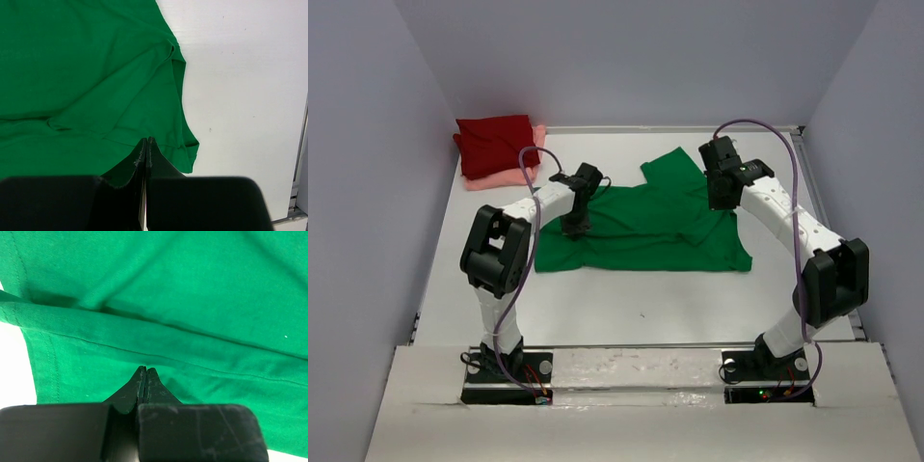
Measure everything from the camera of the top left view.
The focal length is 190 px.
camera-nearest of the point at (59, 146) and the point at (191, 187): The point at (191, 187).
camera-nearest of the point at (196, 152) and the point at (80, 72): The point at (80, 72).
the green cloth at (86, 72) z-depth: 24.9 cm.
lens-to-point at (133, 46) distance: 24.9 cm.
